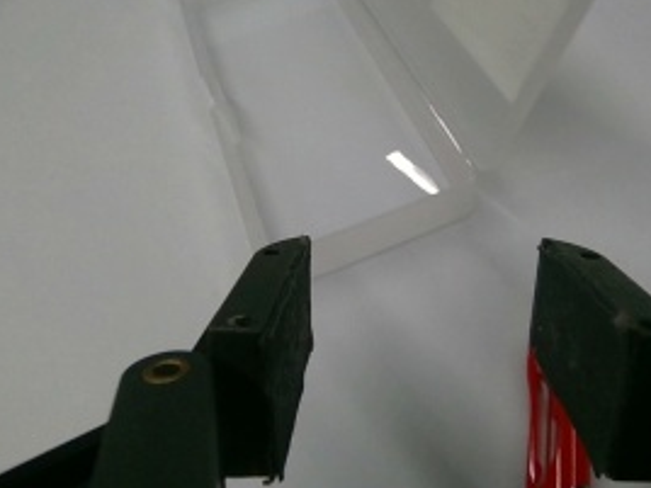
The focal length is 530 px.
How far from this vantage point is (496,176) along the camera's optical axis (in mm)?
179

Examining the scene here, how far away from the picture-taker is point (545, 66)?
0.430 feet

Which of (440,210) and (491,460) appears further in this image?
(440,210)

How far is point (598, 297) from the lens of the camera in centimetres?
7.5

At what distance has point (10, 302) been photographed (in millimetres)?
195

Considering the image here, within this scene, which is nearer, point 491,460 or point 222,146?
point 491,460

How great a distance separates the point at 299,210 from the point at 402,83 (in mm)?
70

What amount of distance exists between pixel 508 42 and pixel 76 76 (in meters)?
0.21

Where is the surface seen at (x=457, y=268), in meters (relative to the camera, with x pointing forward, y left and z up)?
(0.164, -0.042, -0.008)

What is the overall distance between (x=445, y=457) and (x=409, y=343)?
3.3 cm

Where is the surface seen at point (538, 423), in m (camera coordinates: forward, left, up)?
(0.131, -0.055, -0.046)

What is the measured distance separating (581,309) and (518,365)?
70 millimetres

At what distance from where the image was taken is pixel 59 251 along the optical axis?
203mm

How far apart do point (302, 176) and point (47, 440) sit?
11.7 cm

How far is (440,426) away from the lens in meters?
0.14

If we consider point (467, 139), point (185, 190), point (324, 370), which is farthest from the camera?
point (185, 190)

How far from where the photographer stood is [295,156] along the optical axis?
0.20m

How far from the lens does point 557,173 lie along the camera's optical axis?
17.4 cm

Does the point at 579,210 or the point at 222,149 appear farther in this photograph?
the point at 222,149

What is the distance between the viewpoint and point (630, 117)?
0.591ft

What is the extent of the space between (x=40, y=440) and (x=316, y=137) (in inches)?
5.36

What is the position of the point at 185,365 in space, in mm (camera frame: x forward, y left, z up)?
(72, 18, -16)

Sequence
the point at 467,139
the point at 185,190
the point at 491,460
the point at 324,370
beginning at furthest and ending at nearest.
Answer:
the point at 185,190 → the point at 467,139 → the point at 324,370 → the point at 491,460
